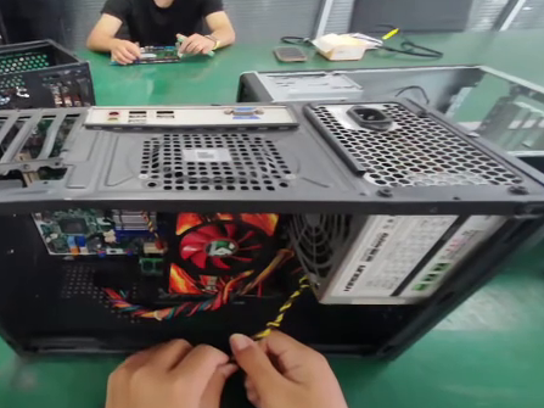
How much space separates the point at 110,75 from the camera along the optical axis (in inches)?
41.07

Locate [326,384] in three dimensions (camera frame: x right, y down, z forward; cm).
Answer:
(3.3, 17.5, 32.3)

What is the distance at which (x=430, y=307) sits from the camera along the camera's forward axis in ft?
1.087

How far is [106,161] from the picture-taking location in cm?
21.3

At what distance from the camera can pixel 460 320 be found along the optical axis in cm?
49.4

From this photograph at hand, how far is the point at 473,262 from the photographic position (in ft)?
0.945

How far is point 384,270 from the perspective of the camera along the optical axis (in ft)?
0.954

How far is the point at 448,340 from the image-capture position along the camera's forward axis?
0.466 metres

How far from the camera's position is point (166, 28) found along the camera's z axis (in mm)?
1425

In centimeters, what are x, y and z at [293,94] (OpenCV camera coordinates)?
(2.7, -22.9, 63.3)

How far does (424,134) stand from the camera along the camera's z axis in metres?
0.301

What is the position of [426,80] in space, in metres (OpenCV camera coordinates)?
(0.257, -0.298, 0.807)

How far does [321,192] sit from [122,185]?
106 millimetres
